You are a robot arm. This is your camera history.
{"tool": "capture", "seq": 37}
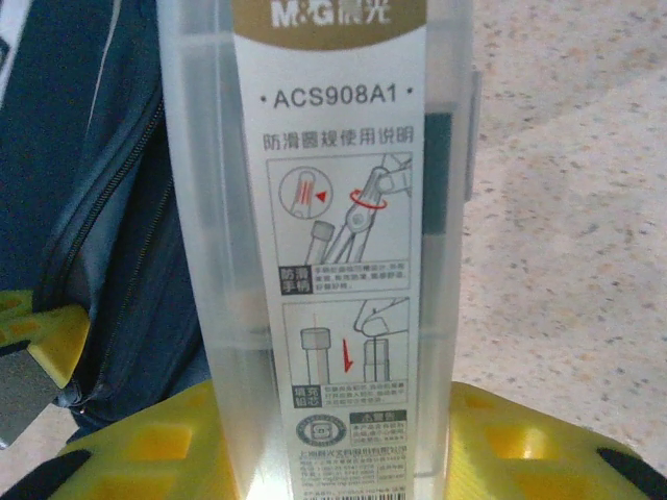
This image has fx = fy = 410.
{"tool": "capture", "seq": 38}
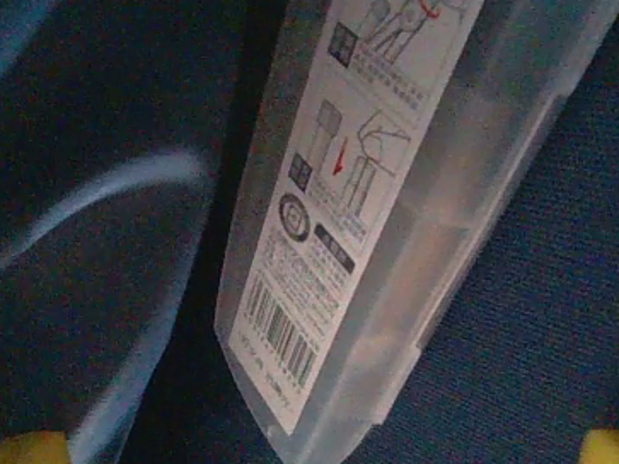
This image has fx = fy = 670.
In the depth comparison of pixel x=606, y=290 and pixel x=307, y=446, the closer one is pixel x=606, y=290.
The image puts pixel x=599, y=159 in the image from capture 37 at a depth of 16.4cm.
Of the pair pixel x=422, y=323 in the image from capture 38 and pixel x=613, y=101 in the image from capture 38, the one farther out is pixel x=422, y=323 in the image from capture 38.
